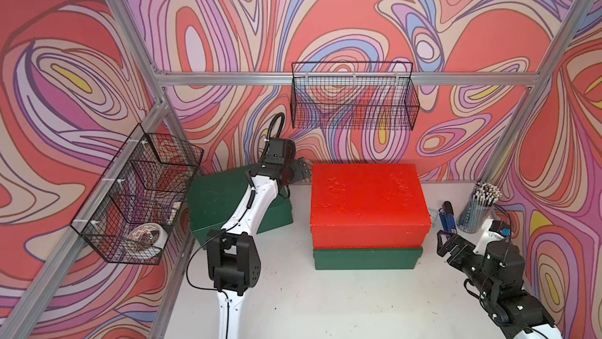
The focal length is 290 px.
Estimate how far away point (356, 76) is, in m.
0.879
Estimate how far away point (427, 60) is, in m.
0.899
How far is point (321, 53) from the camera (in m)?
0.882
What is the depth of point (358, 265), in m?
0.960
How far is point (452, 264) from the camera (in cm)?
68.0
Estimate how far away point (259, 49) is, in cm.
87.0
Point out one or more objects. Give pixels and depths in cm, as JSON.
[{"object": "red shoebox", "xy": [350, 208], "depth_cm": 83.0}, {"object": "mesh cup of pencils", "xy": [475, 215], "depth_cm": 100.4}, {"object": "blue black stapler", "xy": [446, 215], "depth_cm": 107.6}, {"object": "teal square clock", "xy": [435, 219], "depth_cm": 107.9}]
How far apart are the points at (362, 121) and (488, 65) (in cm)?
42.6
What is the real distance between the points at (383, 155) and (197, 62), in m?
0.717
